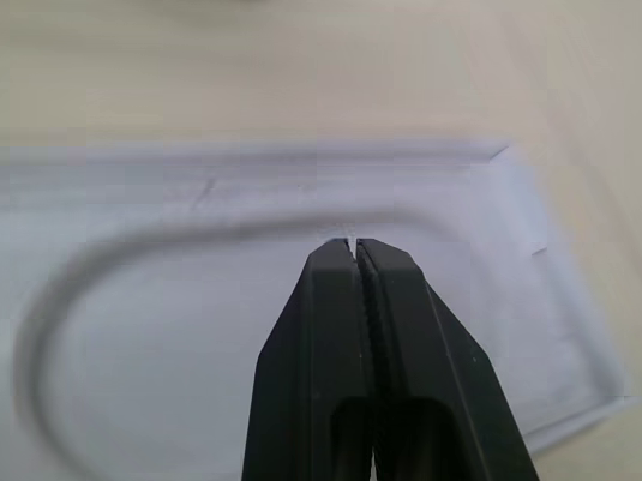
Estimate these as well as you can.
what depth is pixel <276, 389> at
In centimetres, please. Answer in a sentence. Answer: Pixel <276, 389> sits about 6.2cm away.
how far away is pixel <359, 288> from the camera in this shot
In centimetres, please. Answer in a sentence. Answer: Its depth is about 7.5cm.
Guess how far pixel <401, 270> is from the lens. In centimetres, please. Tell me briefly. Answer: Somewhere near 7.6cm.
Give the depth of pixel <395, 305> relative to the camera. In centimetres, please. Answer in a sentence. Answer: It's about 6.8cm away.
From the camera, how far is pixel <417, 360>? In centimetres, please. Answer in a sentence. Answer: That's 6.2cm.
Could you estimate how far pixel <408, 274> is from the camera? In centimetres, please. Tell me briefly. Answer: Roughly 7.5cm.
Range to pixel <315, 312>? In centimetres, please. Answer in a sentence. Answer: It's about 6.8cm away.
